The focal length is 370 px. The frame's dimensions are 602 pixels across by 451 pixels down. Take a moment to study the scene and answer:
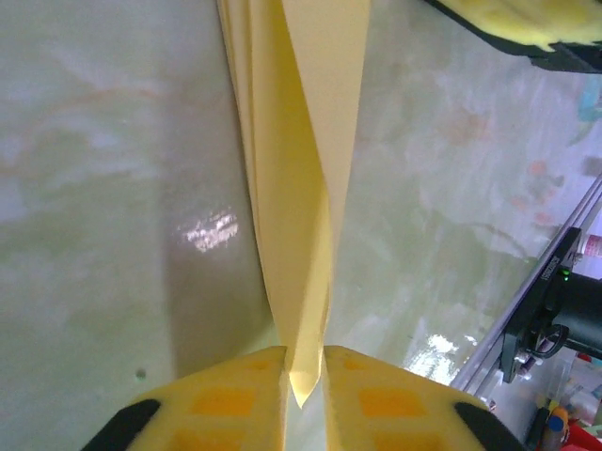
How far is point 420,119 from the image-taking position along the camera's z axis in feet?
0.401

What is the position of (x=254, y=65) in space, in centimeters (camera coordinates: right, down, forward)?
(-0.9, -3.0, 6.9)

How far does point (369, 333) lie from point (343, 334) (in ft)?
0.054

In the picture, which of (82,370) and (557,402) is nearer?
(82,370)

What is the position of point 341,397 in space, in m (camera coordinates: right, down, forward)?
(0.007, 0.031, 0.066)

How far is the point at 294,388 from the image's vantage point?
100 millimetres

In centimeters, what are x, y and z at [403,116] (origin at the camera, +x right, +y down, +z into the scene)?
(3.2, -3.4, 11.5)

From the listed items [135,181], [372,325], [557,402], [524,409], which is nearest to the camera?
[135,181]

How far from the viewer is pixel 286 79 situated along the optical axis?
0.073 meters

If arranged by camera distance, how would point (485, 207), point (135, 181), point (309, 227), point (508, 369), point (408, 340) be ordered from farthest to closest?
point (508, 369)
point (485, 207)
point (408, 340)
point (309, 227)
point (135, 181)

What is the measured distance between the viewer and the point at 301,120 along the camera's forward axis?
78 mm

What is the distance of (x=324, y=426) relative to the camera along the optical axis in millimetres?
130

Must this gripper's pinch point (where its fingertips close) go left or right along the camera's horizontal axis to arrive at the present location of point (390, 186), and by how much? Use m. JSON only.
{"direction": "right", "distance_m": 0.028}

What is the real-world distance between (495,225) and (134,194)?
204 millimetres

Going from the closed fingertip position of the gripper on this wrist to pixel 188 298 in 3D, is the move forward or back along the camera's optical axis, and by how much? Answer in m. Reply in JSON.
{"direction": "back", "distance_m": 0.019}

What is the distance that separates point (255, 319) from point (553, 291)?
353 millimetres

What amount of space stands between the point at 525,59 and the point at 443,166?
8.6 centimetres

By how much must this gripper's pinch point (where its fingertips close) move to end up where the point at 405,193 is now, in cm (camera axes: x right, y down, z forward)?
(3.5, -4.1, 3.3)

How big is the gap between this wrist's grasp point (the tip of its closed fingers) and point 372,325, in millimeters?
49

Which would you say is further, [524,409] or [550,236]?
[524,409]

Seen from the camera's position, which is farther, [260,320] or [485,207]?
[485,207]

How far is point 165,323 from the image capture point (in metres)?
0.073

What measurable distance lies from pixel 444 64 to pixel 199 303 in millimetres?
110

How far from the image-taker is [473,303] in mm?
222

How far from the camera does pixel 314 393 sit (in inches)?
4.71

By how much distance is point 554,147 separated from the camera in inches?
10.47

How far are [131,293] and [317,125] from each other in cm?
5.1
